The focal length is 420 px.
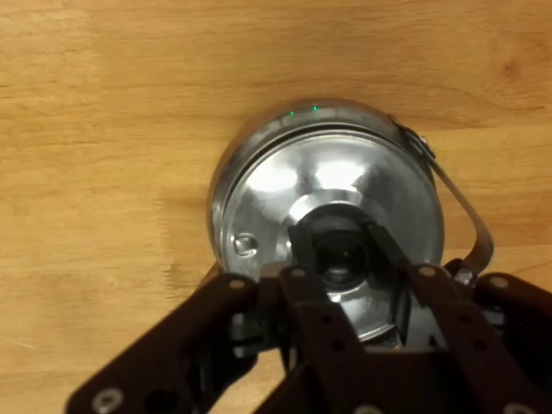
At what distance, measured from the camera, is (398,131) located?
179 mm

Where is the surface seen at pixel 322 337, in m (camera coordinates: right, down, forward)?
(0.010, 0.028, 0.091)

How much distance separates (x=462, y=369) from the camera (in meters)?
0.084

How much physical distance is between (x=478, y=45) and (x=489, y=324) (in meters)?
0.196

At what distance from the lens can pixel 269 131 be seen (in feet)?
0.570

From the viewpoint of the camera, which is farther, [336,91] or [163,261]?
[163,261]

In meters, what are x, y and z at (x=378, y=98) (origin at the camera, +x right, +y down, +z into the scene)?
(0.059, -0.064, 0.247)

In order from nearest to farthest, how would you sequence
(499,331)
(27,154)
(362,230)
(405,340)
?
(499,331) < (405,340) < (362,230) < (27,154)

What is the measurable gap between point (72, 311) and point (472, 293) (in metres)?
0.258

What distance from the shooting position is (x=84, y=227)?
267 millimetres

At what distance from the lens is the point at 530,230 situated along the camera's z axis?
0.276 m

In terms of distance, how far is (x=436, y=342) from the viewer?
0.335 ft

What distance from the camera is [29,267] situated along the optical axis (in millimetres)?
275

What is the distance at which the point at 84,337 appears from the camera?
11.49 inches

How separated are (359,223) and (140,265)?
0.550 feet

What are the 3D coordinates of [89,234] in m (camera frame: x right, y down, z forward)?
(-0.120, 0.018, 0.269)

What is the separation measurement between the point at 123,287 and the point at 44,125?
0.114m

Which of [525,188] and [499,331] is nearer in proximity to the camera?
[499,331]

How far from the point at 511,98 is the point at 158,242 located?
0.231 m

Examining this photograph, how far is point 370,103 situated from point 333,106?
0.259ft

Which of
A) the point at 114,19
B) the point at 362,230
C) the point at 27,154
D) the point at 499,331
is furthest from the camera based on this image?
the point at 27,154

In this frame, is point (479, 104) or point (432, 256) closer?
point (432, 256)

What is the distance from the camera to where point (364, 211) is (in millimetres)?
171
